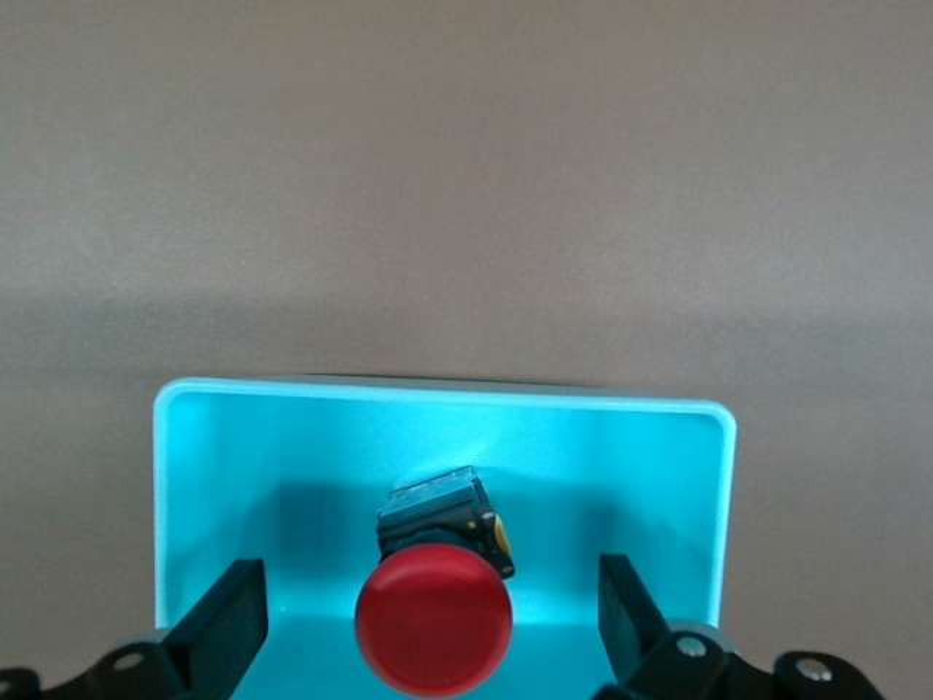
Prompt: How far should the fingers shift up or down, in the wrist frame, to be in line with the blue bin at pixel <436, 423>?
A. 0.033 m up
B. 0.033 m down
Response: A

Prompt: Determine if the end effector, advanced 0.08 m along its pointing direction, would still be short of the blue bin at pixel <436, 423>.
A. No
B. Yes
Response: A

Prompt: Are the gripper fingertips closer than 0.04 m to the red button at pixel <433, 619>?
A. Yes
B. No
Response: A

